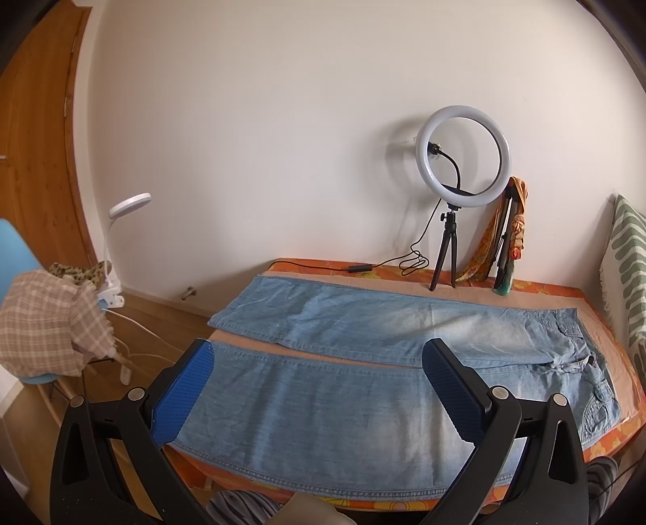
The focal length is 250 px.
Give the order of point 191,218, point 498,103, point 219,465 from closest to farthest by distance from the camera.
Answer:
1. point 219,465
2. point 498,103
3. point 191,218

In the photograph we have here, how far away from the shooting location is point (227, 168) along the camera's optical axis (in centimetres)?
69.4

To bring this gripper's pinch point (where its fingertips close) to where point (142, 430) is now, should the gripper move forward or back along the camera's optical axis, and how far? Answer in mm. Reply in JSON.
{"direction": "back", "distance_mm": 85}

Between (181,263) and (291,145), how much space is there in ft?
2.268

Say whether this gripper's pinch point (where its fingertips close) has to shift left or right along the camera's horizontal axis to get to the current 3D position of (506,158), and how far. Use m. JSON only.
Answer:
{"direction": "right", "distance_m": 0.283}

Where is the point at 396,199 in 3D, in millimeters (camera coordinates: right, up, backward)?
(211, 187, -632)

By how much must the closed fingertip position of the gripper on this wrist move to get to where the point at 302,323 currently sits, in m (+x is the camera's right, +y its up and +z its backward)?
(-0.033, -0.079, -0.381)

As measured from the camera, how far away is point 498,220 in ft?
1.749

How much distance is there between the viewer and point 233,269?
0.898 m

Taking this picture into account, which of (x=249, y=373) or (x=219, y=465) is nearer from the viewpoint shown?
(x=219, y=465)

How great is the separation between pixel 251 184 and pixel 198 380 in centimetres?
70.5

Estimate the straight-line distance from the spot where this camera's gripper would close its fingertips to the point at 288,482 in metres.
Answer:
0.275

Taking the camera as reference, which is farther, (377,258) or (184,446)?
(377,258)

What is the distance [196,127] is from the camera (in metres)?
0.638

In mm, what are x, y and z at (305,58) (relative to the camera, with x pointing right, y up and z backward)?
(-34, 545, -475)

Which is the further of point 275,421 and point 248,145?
point 248,145

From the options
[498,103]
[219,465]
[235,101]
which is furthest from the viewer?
[235,101]

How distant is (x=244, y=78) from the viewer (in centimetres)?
53.2

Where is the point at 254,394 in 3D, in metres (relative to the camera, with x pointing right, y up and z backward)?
(-0.106, -0.209, -0.369)

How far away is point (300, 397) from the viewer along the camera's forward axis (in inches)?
14.46

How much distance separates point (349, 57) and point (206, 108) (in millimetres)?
451

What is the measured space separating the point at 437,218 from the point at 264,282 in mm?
510

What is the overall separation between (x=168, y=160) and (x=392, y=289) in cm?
86.0

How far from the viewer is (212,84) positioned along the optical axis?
55.2cm

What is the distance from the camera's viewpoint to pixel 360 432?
1.000ft

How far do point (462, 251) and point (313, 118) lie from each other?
56.3 cm

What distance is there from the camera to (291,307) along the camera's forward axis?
0.564 m
